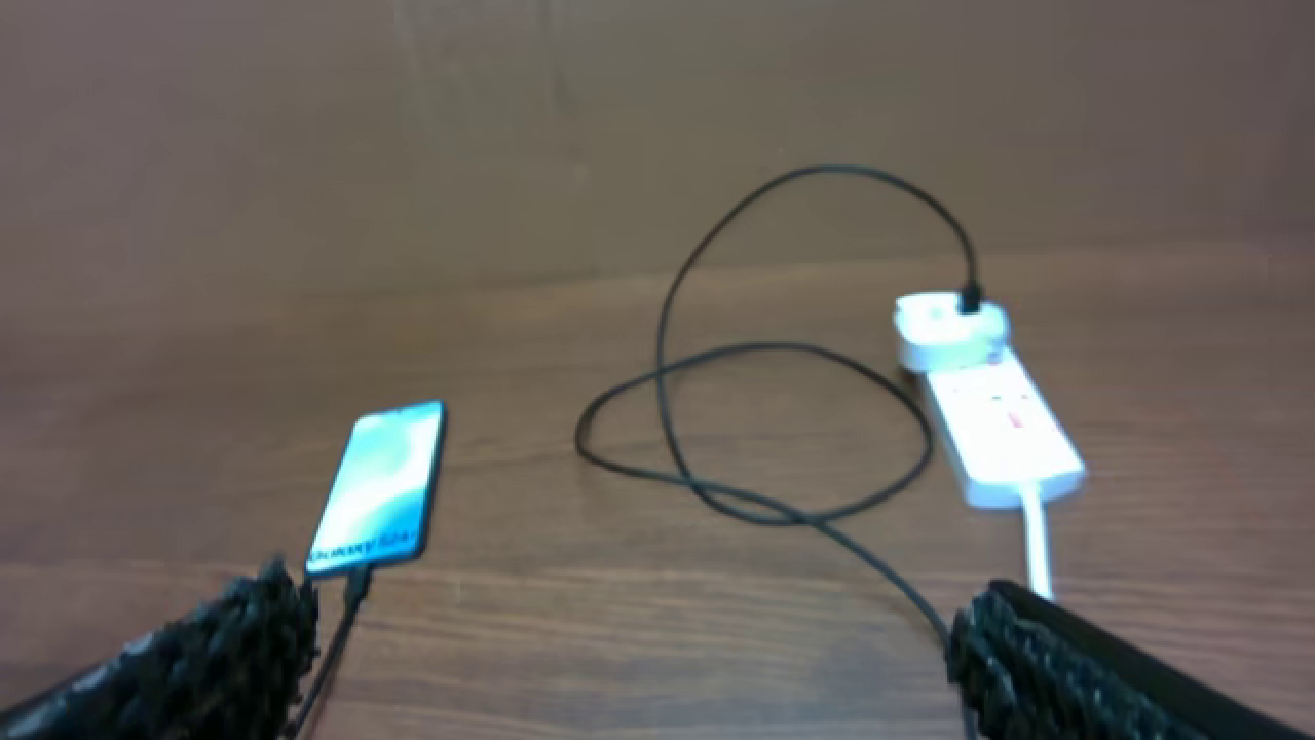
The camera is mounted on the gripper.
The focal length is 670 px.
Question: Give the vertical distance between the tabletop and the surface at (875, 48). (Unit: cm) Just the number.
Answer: 18.9

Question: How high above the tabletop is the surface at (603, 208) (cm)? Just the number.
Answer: 7.2

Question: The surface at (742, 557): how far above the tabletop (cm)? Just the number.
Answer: 0.0

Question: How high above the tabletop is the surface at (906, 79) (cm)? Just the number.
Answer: 16.2

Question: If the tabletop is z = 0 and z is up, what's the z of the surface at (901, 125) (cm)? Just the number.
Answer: 12.3

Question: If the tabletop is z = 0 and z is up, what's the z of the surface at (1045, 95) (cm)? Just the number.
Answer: 13.7

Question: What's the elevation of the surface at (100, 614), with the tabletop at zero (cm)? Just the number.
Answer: 0.0

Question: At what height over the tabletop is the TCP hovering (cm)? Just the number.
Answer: 23.3

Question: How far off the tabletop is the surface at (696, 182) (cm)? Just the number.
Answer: 8.9

